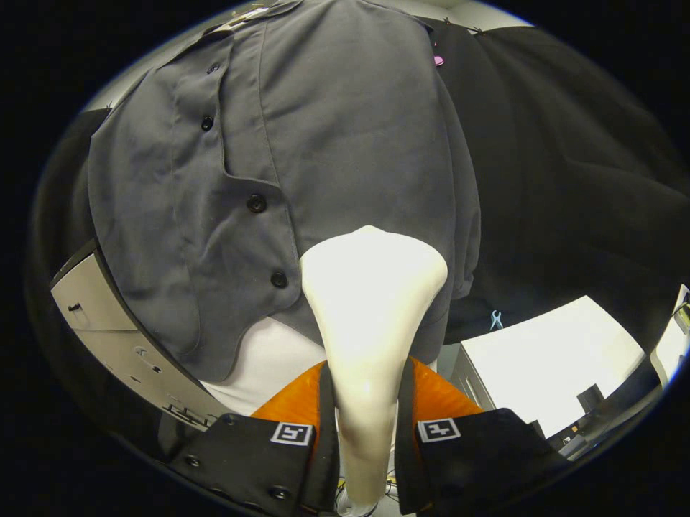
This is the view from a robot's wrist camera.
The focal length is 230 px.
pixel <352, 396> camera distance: 4 in
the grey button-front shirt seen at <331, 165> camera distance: 7 in
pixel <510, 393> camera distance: 14 in
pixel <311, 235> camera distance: 8 in
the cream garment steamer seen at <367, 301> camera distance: 5 in
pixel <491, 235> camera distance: 38 in
